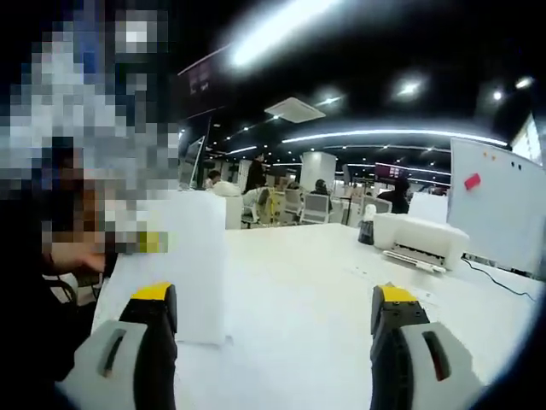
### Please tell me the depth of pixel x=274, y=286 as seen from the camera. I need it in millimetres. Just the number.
343

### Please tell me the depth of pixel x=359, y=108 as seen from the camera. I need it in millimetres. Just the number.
2770

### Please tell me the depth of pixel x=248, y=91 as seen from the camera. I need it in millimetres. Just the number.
2859

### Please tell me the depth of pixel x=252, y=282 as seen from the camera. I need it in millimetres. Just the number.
351

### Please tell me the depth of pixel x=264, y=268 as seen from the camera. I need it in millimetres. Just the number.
422

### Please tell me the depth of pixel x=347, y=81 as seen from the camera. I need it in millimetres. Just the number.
2117

